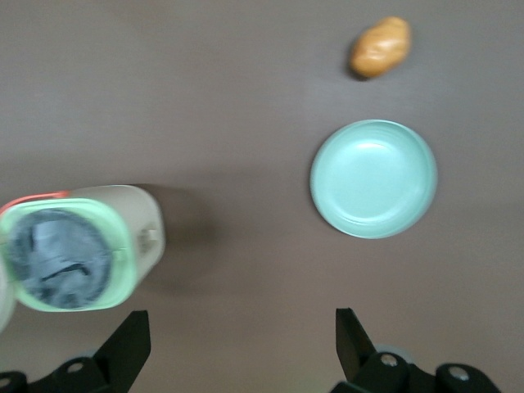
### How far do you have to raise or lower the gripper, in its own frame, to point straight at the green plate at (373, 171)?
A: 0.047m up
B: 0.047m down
A

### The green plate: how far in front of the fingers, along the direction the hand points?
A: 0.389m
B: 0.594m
A

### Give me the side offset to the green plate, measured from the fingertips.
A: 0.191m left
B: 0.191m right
B

